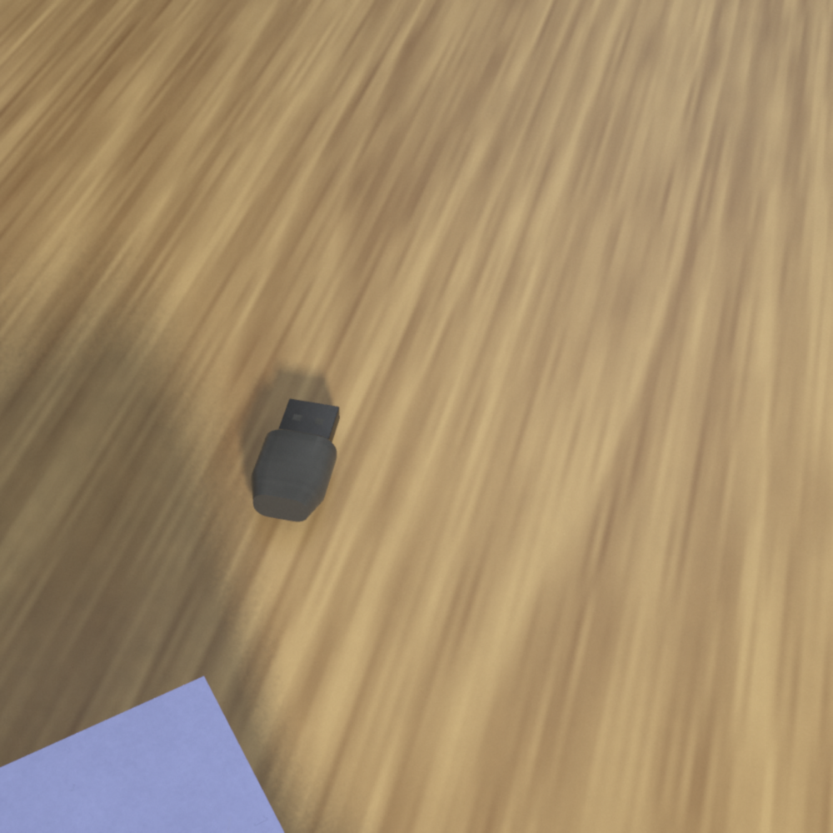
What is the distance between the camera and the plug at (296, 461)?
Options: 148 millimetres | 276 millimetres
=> 276 millimetres
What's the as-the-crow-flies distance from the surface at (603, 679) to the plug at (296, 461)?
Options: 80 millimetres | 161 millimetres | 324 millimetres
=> 80 millimetres
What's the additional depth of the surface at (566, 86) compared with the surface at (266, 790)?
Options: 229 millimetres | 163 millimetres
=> 163 millimetres
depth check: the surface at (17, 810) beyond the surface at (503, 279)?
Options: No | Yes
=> No
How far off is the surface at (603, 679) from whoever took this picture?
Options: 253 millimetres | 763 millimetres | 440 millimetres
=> 253 millimetres
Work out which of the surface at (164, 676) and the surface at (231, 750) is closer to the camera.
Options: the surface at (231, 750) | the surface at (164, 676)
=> the surface at (231, 750)
